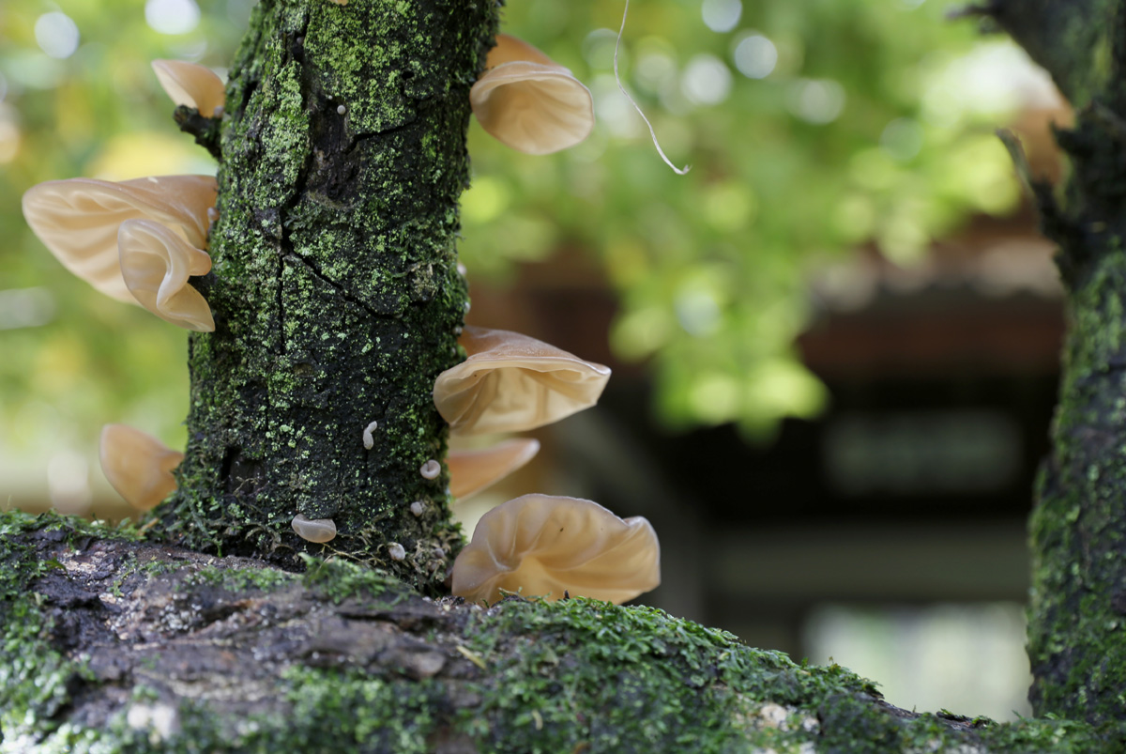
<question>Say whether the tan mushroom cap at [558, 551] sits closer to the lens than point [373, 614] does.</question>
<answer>no</answer>
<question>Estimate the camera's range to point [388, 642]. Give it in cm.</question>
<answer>It's roughly 25.2 cm from the lens.</answer>
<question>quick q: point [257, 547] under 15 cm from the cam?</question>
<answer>no</answer>
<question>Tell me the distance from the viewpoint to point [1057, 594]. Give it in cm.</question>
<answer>Its depth is about 32.9 cm.</answer>
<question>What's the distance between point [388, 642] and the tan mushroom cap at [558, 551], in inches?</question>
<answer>About 2.4 in, straight-line.</answer>
